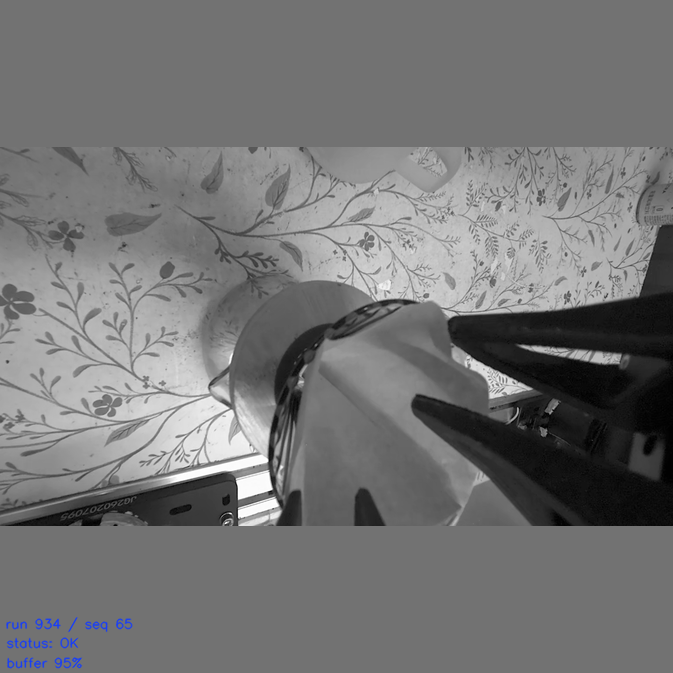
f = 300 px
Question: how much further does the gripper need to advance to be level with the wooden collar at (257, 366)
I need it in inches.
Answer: 2.3 inches

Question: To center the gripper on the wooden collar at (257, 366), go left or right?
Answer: left

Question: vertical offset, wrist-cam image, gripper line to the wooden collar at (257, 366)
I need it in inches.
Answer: up by 0.5 inches

